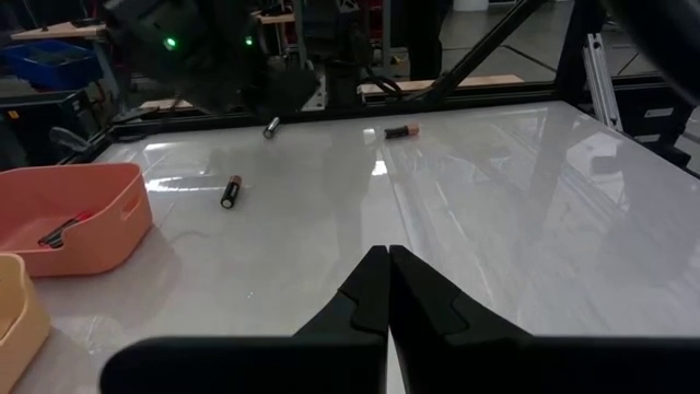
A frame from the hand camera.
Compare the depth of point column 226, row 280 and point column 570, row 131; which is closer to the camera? Point column 226, row 280.
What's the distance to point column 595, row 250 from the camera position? About 29.3 centimetres.
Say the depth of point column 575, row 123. About 50.1 centimetres.
